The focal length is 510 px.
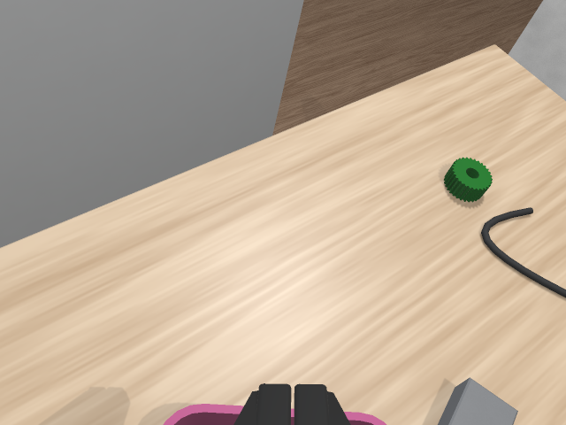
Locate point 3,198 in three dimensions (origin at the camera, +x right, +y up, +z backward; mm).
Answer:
(-354, 17, -650)

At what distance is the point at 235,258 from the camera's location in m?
0.309

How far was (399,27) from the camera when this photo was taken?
5.821ft

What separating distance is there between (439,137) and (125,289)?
0.864 ft

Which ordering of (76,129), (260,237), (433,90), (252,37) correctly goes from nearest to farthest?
(260,237) < (433,90) < (76,129) < (252,37)

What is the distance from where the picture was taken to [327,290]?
30.8 cm

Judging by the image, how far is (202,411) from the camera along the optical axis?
0.226 m

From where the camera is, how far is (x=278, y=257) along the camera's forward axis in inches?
12.40

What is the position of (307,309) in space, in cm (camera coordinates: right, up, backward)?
(1.4, -5.6, -29.8)

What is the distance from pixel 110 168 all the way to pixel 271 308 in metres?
0.511

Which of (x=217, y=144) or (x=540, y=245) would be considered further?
(x=217, y=144)

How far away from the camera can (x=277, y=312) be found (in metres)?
0.294

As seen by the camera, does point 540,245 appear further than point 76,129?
No

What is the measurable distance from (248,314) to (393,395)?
3.56 inches

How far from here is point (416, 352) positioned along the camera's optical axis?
295 mm

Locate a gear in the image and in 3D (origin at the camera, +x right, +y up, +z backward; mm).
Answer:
(468, 179), at (131, 23, -362)

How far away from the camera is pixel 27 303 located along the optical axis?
0.890 ft

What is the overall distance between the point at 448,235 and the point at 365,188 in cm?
6.5
